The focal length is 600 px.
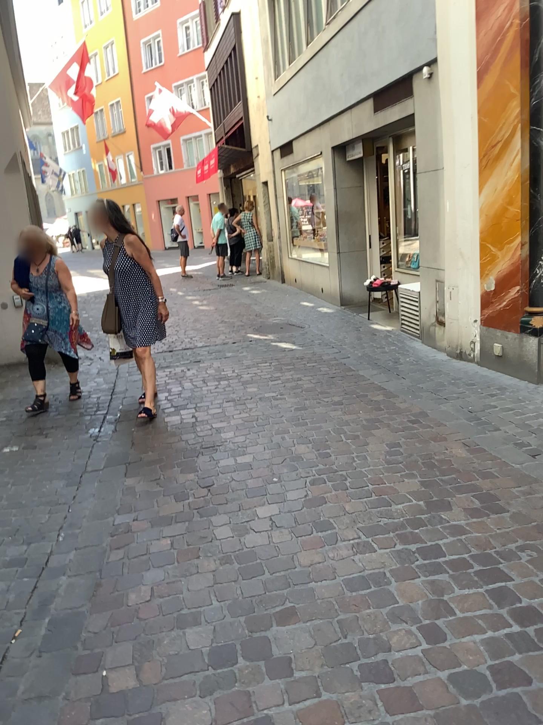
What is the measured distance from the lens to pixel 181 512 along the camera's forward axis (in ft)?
9.87

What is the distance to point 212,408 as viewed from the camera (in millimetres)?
4617

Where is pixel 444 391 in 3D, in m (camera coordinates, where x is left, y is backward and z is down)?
(-1.30, -4.59, 0.23)

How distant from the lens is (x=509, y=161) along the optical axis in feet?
14.3

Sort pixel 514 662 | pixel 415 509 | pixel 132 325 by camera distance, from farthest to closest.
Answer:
pixel 132 325, pixel 415 509, pixel 514 662

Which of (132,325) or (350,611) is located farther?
(132,325)

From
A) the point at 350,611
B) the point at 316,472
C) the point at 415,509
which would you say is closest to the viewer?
the point at 350,611

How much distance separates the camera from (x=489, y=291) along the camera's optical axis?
188 inches

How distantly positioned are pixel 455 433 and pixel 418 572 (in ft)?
5.09

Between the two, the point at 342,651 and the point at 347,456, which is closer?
the point at 342,651

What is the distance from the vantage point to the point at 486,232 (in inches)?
182

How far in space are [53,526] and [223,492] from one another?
86 centimetres

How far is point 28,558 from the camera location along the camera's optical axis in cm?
273

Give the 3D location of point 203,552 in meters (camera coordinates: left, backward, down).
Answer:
(0.30, -2.62, 0.83)

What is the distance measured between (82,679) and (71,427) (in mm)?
2731

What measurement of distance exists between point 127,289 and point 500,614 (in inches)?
134

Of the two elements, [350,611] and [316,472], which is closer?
[350,611]

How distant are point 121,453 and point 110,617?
173cm

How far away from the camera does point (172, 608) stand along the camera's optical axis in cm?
225

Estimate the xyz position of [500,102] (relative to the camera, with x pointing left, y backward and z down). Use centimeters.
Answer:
(-165, -438, -187)

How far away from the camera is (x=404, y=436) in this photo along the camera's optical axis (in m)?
3.75

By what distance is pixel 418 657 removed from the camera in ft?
6.21

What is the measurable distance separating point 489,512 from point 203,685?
1.51 m
